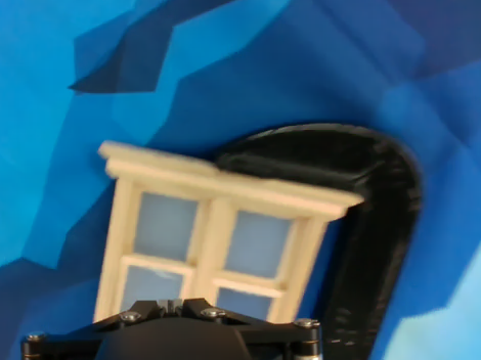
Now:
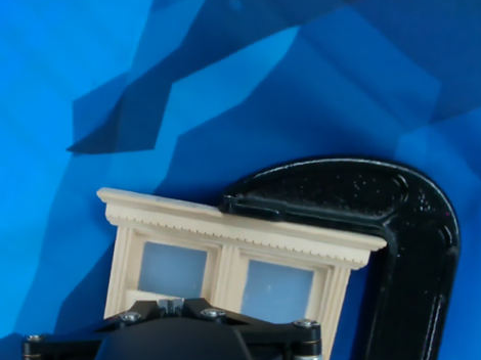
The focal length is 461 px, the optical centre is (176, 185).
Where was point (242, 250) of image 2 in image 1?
[231, 201]
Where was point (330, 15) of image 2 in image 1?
out of view
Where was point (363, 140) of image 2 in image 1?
[351, 102]
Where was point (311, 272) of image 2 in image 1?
[291, 221]
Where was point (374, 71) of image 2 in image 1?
[368, 35]
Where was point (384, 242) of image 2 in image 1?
[359, 199]
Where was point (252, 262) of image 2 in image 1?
[239, 212]
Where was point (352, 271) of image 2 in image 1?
[328, 222]
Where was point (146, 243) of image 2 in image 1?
[144, 194]
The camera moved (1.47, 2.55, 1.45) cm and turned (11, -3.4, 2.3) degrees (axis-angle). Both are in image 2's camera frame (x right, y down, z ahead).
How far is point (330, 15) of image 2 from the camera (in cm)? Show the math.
Match in image 1: out of view, so can't triangulate
Depth ~ 26.6 cm
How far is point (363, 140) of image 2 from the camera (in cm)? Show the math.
Match in image 1: (351, 102)
Lens distortion: small
Without the rotation = (351, 102) rotated by (-11, 3.4, -2.3) degrees = (378, 183)
Parallax in y = 183 - 140 = 43 px
Pixels from centre = 183 - 185 = -2 px
Depth = (focal length * move down - pixels from centre * move ahead) / parallax = (461 * 2.55 - (-2) * 1.45) / 43 = (1175.55 - (-2.9)) / 43 = 1178.45 / 43 = 27.4 cm
